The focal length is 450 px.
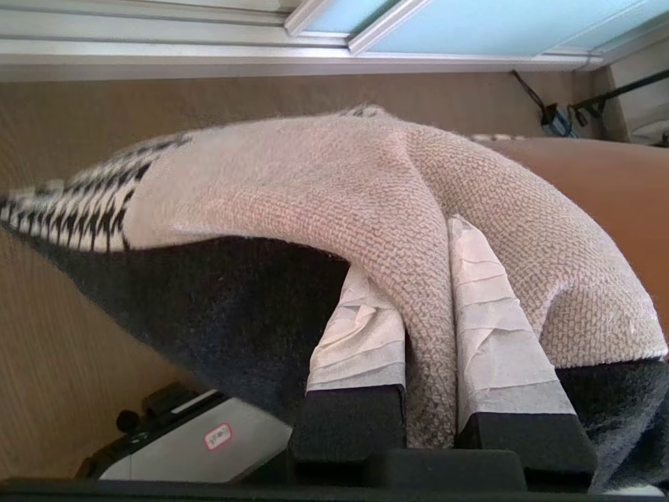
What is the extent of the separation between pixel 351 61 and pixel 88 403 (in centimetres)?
84.6

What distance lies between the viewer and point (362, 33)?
3.126ft

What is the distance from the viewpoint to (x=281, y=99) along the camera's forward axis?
3.119ft

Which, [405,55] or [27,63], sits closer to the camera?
[27,63]

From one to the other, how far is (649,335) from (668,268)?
89 mm

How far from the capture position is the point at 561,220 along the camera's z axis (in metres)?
0.132

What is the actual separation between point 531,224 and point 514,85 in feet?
5.108

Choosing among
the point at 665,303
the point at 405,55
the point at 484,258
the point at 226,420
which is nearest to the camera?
the point at 484,258

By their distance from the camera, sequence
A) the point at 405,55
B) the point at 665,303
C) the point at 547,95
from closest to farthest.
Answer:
the point at 665,303 < the point at 405,55 < the point at 547,95

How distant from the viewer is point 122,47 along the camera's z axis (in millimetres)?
786

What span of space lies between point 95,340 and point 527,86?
1.486 m

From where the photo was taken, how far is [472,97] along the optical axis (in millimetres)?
1340

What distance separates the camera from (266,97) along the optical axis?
93.2 cm

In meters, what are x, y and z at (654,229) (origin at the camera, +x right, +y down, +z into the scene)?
(0.149, -0.010, 0.197)

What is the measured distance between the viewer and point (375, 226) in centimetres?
11.9

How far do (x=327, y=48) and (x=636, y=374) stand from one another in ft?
3.264

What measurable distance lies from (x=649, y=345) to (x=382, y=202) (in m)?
0.086

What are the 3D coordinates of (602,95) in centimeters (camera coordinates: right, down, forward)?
(108.3, -62.8, 173.1)

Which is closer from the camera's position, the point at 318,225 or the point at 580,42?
the point at 318,225

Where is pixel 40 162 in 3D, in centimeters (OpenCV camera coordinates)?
(-43.8, -13.3, 72.1)

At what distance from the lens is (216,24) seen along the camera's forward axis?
897 mm

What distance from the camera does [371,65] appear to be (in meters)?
1.089

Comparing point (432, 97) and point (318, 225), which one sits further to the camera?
point (432, 97)
